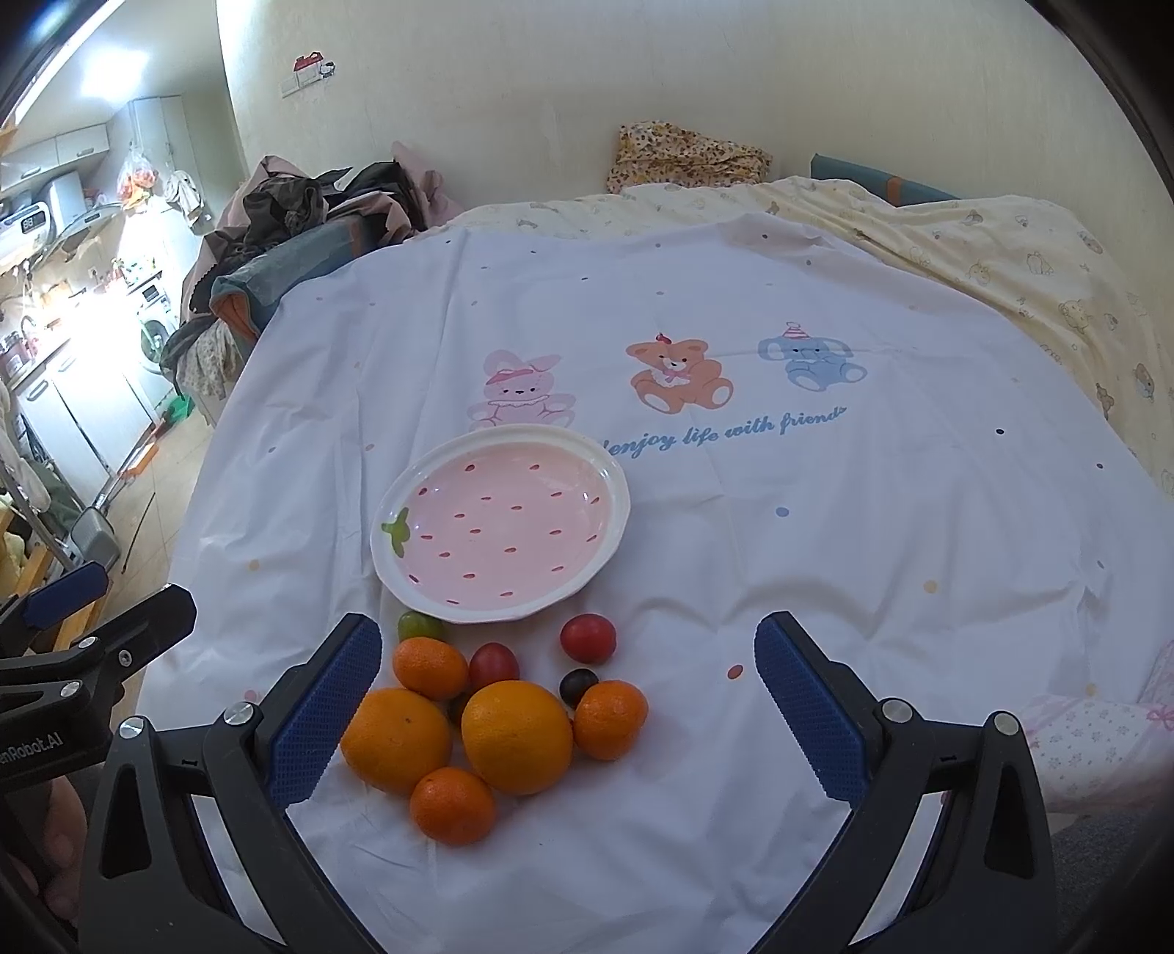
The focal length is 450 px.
Operator: If the camera were level and pointing due north, would the white cloth at x=927, y=508 be toward the east or west?
Options: west | east
Robot: east
Operator: Would the part of the white cloth at x=927, y=508 survive a crop that discards the left half of the image?
Options: no | yes
Robot: yes
